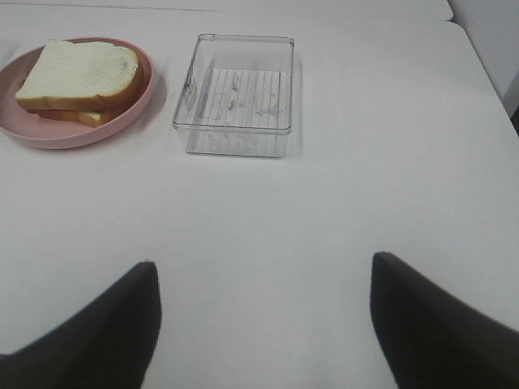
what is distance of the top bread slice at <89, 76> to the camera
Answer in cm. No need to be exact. About 48 cm.
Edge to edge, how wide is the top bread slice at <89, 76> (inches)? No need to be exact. Close to 5 in.
